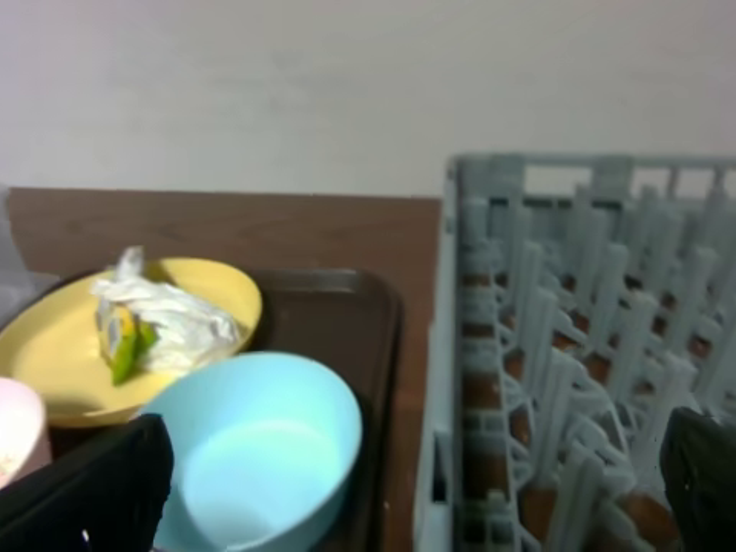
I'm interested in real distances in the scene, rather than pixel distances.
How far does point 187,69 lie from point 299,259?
273 mm

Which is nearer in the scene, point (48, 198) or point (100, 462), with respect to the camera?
point (100, 462)

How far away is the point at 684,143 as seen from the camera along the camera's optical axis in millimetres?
522

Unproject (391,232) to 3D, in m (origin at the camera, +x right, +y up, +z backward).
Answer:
(0.027, 0.047, -0.531)

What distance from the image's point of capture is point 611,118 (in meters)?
0.523

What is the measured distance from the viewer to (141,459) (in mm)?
88

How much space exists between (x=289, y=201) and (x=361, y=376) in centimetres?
32.4

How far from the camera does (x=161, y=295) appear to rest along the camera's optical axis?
0.346 meters

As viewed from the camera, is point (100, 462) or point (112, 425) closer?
point (100, 462)

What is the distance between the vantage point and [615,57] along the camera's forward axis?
0.492 m

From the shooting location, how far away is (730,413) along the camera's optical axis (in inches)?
11.01

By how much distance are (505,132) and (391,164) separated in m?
0.136

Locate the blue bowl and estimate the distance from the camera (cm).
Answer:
(258, 451), 28.9 cm

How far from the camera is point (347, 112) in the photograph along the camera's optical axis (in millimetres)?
571

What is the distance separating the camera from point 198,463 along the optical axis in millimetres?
282

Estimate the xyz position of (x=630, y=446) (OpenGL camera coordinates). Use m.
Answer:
(0.149, -0.097, -0.269)

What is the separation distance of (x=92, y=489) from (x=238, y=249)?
1.480 ft

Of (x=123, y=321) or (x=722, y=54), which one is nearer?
(x=123, y=321)
